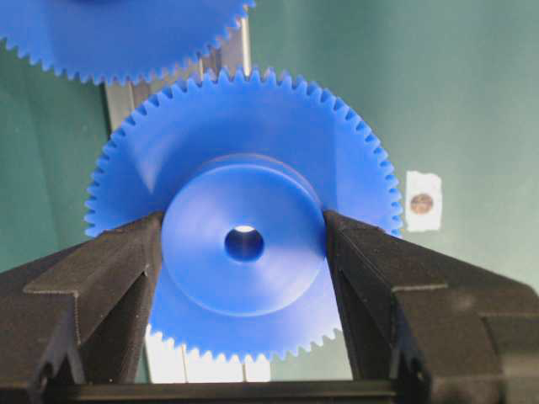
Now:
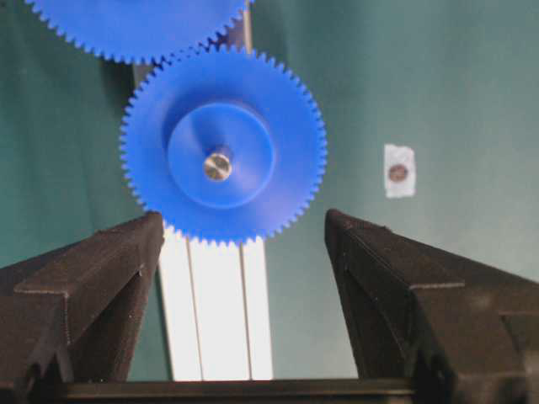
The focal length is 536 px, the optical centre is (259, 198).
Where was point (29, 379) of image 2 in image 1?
on the gripper
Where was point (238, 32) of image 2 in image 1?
[234, 44]
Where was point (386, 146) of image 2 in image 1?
[409, 173]
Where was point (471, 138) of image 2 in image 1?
[509, 164]
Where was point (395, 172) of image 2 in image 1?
[419, 202]
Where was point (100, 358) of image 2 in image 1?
on the gripper
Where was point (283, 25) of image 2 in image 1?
[288, 30]
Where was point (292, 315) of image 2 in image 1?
[296, 360]
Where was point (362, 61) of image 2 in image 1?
[383, 73]
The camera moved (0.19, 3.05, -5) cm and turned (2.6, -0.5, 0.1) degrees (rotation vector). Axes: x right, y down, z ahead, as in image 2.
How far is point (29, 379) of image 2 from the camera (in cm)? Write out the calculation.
Match in image 1: it moves with the camera, so can't triangulate
Depth ≈ 8.2 cm
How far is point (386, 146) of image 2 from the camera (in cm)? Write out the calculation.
Match in image 1: (409, 173)
Lens distortion: small
Corrected for the turn = (409, 173) rotated by (-2.6, 0.5, -0.1) degrees = (414, 197)
Parallax in y = 197 - 146 = 51 px
Pixels from centre = 197 - 198 = -1 px
Depth = (focal length × move down - pixels from centre × move ahead) / parallax = (536 × 3.05 - (-1) × (-5)) / 51 = (1634.8 - 5) / 51 = 1629.8 / 51 = 32.0 cm
